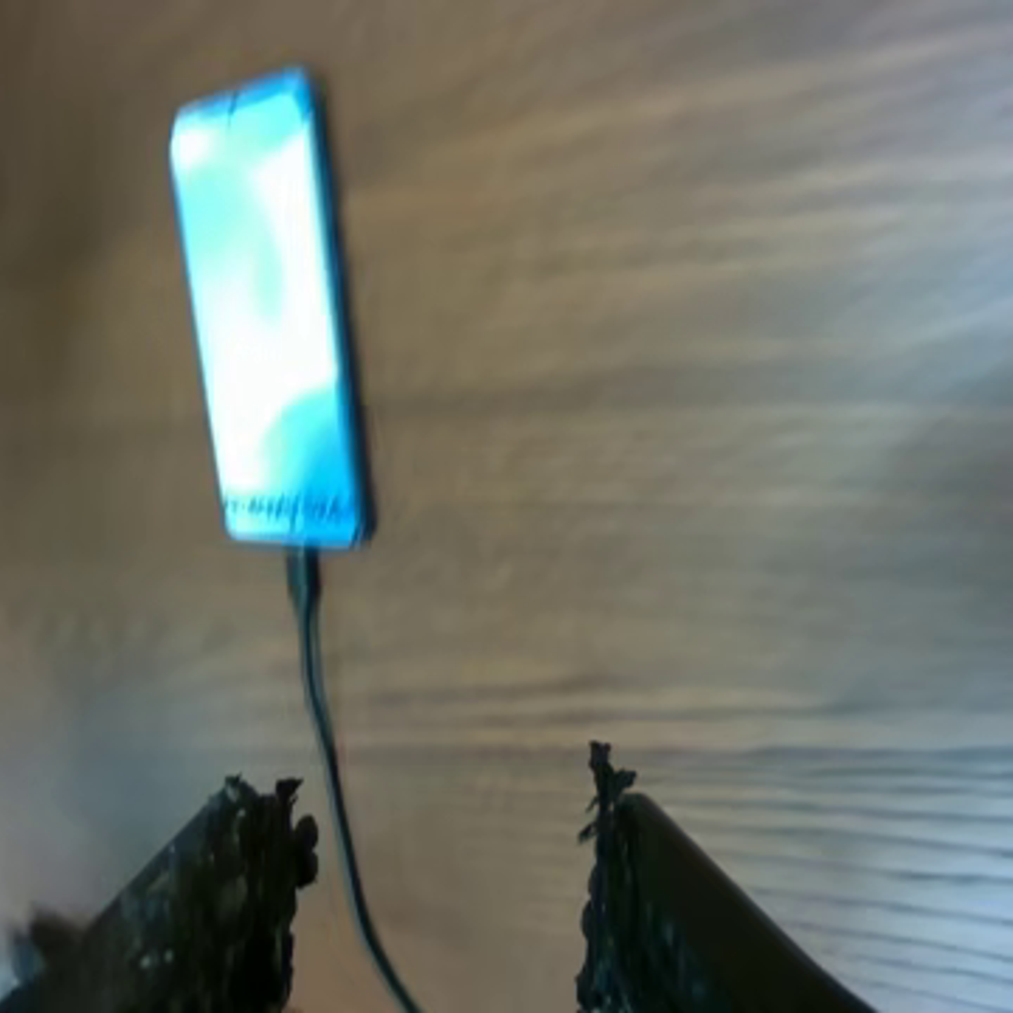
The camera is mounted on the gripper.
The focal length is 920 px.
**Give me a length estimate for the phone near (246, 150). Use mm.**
close to 161 mm

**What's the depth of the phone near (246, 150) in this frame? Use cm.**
Around 31.5 cm.

